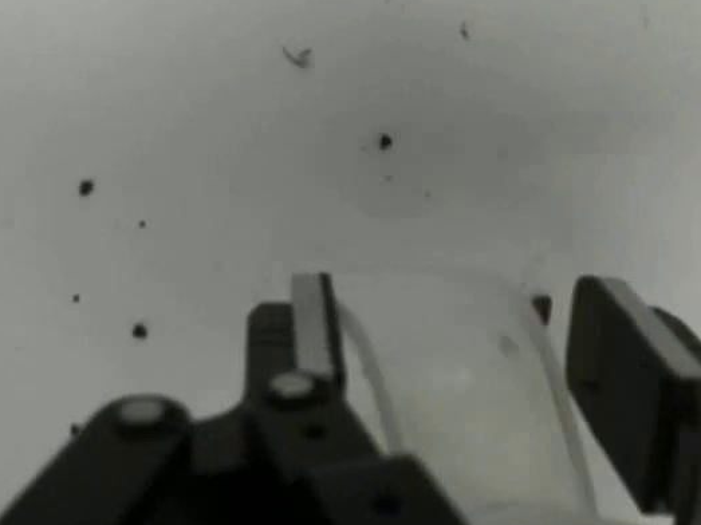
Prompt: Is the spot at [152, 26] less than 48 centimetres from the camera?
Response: yes

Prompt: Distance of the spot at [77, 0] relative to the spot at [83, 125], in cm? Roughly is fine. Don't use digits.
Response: three centimetres

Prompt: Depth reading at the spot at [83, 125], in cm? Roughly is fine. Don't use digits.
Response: twenty-one centimetres

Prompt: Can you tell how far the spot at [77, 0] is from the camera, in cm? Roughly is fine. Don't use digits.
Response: twenty-one centimetres

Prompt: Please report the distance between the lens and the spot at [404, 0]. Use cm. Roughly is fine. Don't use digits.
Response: twenty-three centimetres

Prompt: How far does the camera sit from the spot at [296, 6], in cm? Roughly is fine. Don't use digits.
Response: twenty-two centimetres

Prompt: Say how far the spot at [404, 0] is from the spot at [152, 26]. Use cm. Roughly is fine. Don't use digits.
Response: six centimetres

